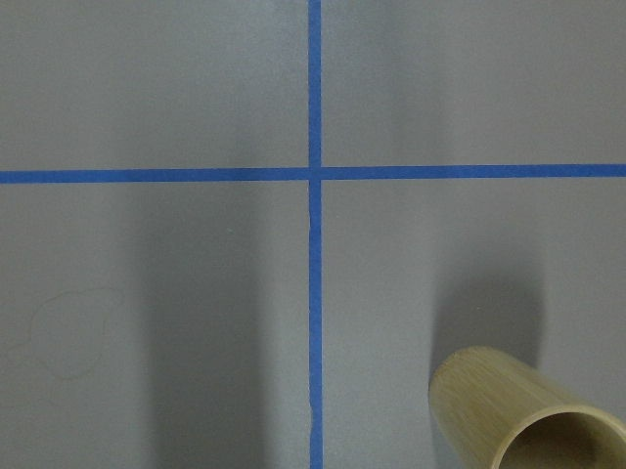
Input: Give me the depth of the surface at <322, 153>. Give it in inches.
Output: 14.1 in.
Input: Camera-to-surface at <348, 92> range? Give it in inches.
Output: 14.1 in.
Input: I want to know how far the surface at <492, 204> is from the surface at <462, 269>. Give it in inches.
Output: 2.2 in.
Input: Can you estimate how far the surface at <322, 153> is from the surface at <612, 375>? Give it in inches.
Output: 11.3 in.
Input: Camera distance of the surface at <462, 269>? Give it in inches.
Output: 14.0 in.
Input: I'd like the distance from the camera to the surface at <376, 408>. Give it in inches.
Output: 14.0 in.
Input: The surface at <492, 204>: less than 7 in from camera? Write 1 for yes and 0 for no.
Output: 0
